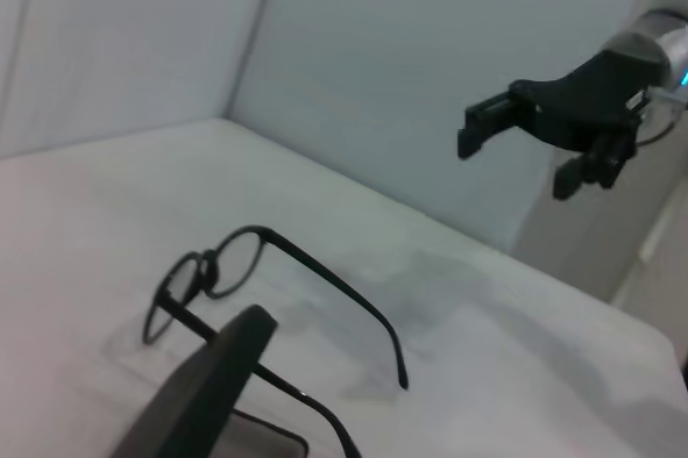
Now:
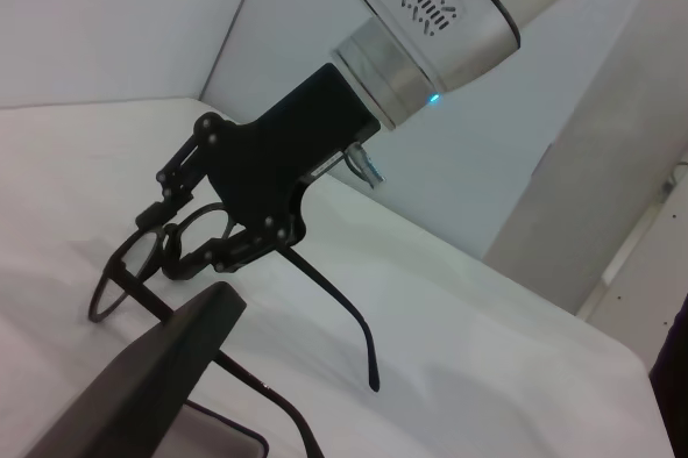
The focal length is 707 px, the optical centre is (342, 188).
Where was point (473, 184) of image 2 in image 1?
[493, 181]
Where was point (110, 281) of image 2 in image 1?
[158, 308]
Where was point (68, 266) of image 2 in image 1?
[121, 295]
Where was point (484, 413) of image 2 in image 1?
[509, 403]
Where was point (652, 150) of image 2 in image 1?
[679, 126]
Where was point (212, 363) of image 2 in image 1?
[253, 375]
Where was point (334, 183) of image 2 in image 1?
[360, 189]
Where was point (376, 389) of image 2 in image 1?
[405, 387]
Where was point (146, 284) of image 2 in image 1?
[189, 308]
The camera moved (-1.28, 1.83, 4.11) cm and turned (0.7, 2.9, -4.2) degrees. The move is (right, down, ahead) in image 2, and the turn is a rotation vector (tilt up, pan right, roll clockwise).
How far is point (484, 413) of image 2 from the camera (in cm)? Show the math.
In image 1: (509, 403)
Lens distortion: small
With the camera's turn undone = (509, 403) rotated by (-0.7, -2.9, 4.2) degrees = (456, 421)
Parallax in x = 456 - 484 = -28 px
Pixels from centre = 456 - 342 = 114 px
Depth = (focal length · move right - pixels from centre · move ahead) / parallax = (707 · (-1.28) - 114 · 4.11) / (-28) = (-904.96 - 468.54) / (-28) = -1373.5 / (-28) = 49.1 cm
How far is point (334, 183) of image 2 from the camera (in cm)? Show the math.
In image 1: (360, 189)
Lens distortion: small
With the camera's turn undone = (360, 189) rotated by (-0.7, -2.9, 4.2) degrees = (324, 198)
Parallax in y = 198 - 183 = 15 px
Pixels from centre = 198 - 188 = 10 px
Depth = (focal length · move down - pixels from centre · move ahead) / parallax = (707 · 1.83 - 10 · 4.11) / 15 = (1293.81 - 41.1) / 15 = 1252.71 / 15 = 83.5 cm
